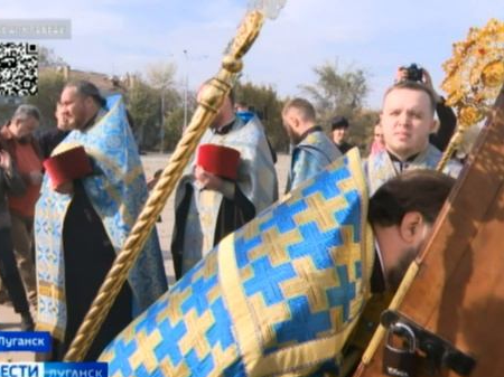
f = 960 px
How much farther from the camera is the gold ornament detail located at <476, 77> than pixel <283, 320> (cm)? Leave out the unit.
56
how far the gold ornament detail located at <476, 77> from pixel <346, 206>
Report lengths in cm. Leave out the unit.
79
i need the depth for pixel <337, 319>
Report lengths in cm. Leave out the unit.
281
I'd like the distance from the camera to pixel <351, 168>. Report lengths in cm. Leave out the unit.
293
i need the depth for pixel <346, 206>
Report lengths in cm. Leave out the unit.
285
